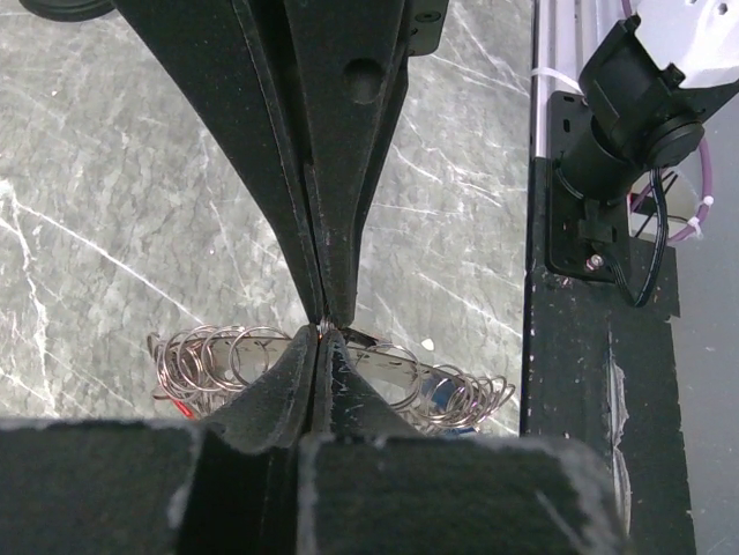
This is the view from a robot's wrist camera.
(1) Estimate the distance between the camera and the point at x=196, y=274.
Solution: Its depth is about 14.8 inches.
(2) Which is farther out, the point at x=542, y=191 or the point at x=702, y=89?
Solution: I'd go with the point at x=542, y=191.
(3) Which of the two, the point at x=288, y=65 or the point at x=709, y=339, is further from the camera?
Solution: Probably the point at x=709, y=339.
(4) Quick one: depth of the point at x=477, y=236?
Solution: Maybe 16.8 inches.
